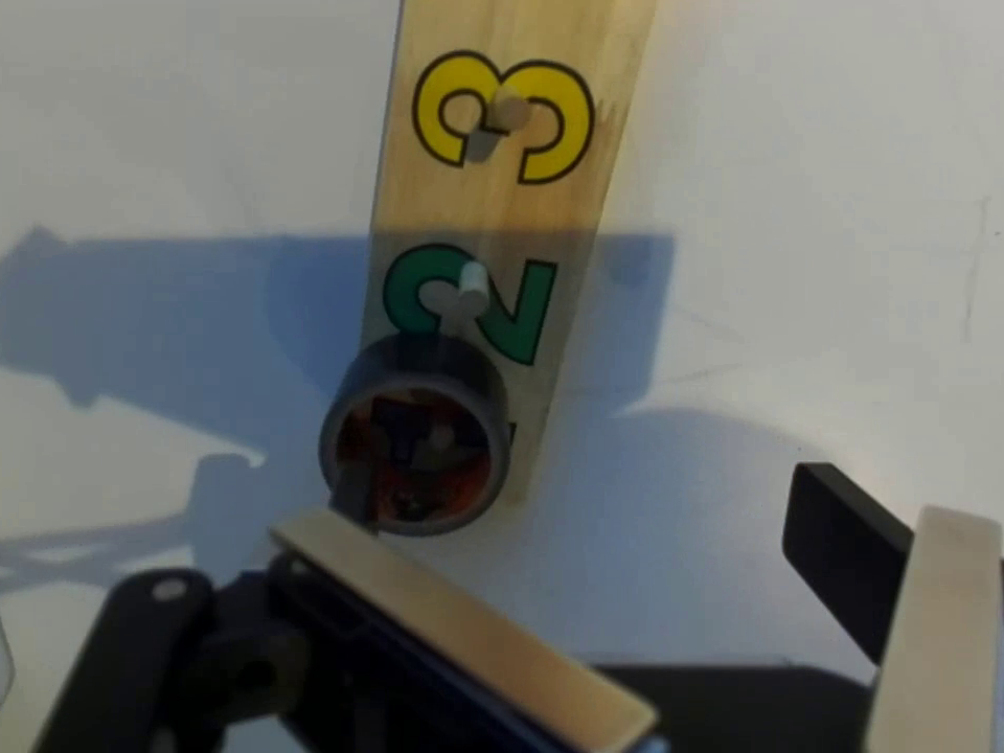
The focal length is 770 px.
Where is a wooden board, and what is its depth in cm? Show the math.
Pixel: (504, 210)
Edge pixels: (377, 196), (591, 252)
Size in pixels = √((591 − 377)² + (252 − 196)²) = 221 px
True size ≈ 5.3 cm
Distance from the camera = focal length × true size ÷ size in pixels = 770 × 5.3 ÷ 221 = 18.5 cm
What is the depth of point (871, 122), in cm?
18.0
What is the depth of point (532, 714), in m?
0.075
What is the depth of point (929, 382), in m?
0.205
